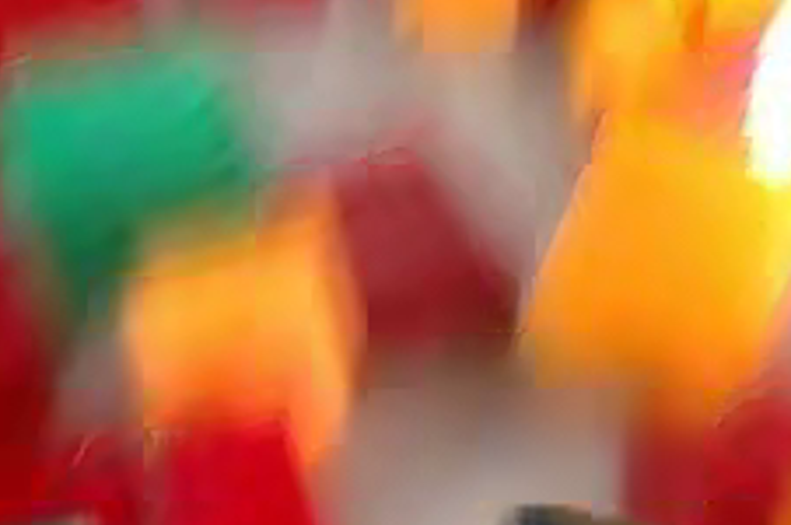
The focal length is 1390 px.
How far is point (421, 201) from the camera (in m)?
0.21
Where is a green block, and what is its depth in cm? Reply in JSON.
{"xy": [103, 145], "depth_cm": 21.2}
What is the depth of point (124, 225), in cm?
21.3
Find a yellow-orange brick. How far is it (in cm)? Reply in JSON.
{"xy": [243, 323], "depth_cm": 19.1}
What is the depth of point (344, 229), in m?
0.21
